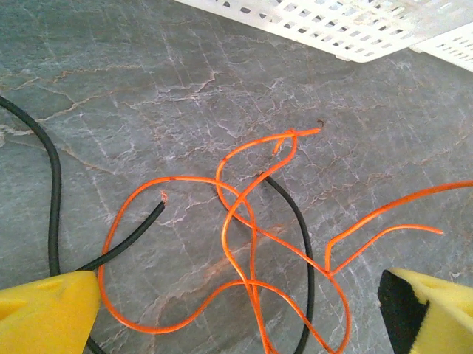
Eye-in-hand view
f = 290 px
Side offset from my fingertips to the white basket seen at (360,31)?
Right 7.7cm.

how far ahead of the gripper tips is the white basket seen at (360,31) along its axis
13.7cm.

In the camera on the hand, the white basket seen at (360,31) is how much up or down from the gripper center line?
Up 7.6cm.

